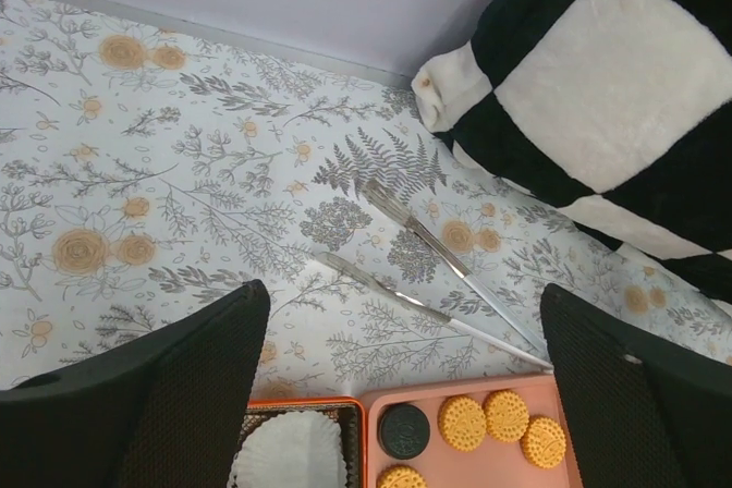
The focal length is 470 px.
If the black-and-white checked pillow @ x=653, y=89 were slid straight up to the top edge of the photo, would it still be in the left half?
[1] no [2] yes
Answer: 1
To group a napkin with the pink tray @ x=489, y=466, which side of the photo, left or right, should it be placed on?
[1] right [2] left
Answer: 1
